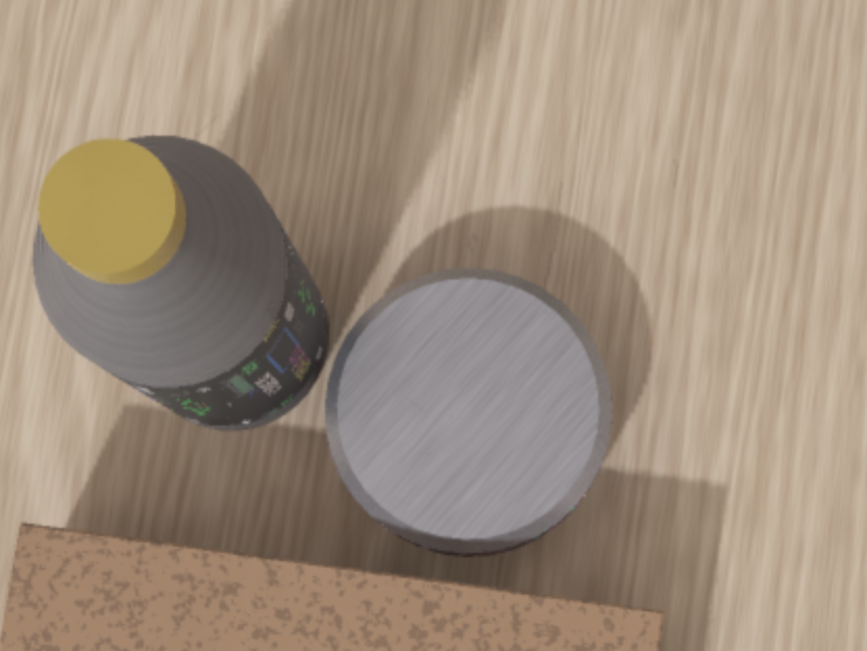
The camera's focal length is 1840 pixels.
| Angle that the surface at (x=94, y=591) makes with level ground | 0 deg |
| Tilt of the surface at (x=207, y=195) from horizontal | 64 deg |
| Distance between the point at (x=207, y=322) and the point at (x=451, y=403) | 11.8 centimetres |
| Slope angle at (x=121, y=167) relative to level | 0 deg |
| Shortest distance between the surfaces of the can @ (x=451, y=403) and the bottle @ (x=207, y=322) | 0.7 centimetres |
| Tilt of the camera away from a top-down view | 9 deg |
